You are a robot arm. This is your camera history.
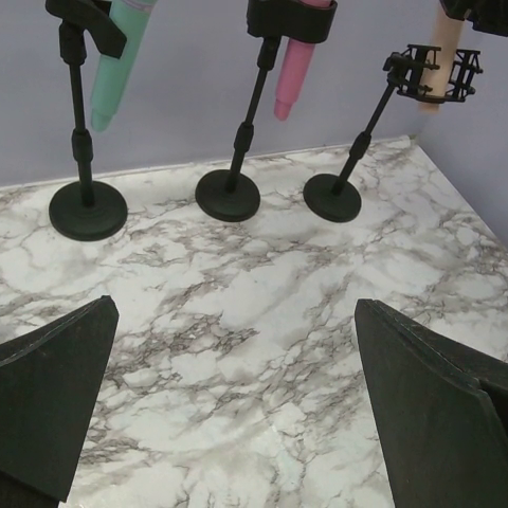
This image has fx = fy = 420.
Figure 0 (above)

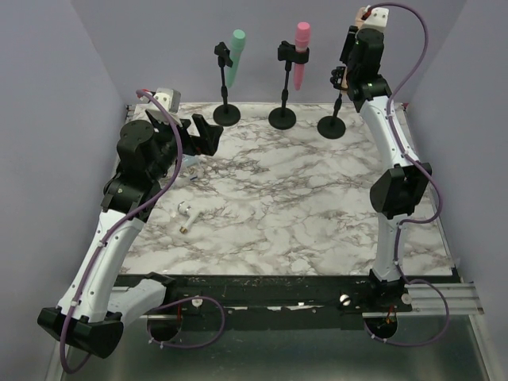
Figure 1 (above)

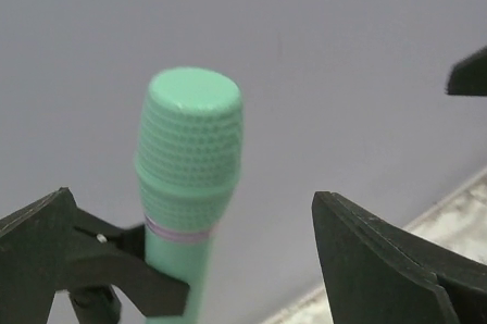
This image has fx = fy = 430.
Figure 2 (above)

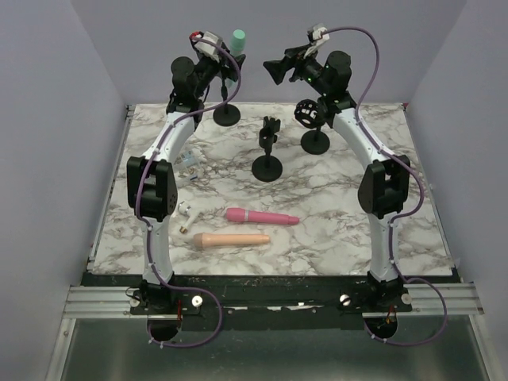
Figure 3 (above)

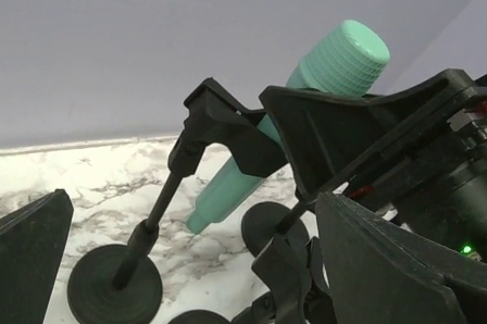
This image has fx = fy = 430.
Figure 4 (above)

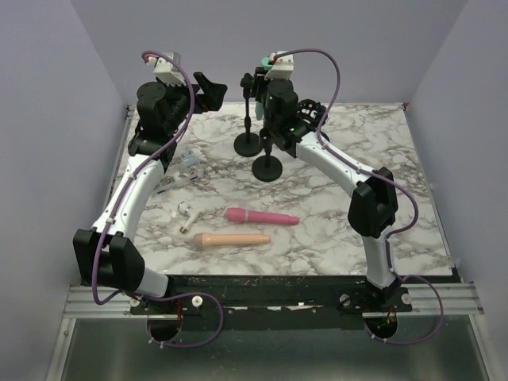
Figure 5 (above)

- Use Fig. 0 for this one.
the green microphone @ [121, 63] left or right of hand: Left
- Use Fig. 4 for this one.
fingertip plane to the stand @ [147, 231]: 12 centimetres
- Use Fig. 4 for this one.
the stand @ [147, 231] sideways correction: 6 centimetres to the left
